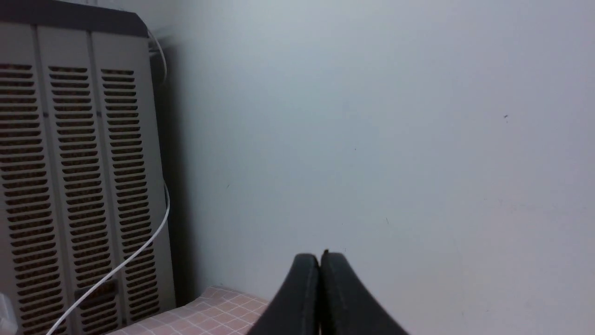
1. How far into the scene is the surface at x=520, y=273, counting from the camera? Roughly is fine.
54 centimetres.
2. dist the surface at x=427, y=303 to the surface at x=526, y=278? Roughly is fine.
15 centimetres.
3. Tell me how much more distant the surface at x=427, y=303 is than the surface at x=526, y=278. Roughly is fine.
9 centimetres.
